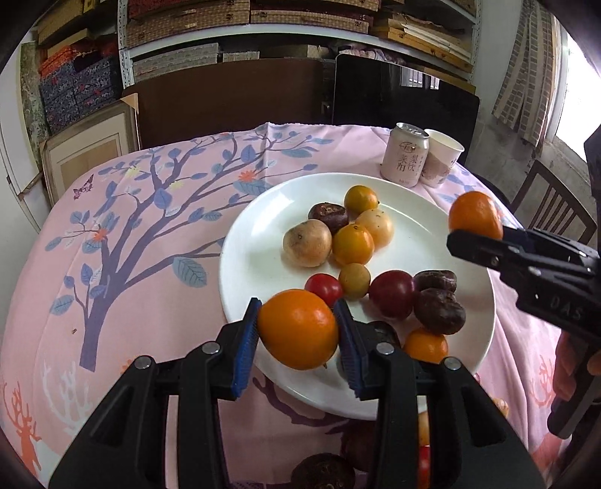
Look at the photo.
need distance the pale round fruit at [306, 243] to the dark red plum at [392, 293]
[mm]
The distance from the pale round fruit at [306, 243] to the dark red plum at [392, 293] is 77 millimetres.
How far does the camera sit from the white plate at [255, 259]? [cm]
The white plate at [255, 259] sits 20.2 centimetres from the camera.
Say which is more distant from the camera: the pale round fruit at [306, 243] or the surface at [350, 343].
From the camera's viewpoint, the farther of the pale round fruit at [306, 243] and the surface at [350, 343] is the pale round fruit at [306, 243].
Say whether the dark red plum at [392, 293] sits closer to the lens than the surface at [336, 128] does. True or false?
true
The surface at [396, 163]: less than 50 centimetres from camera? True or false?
true
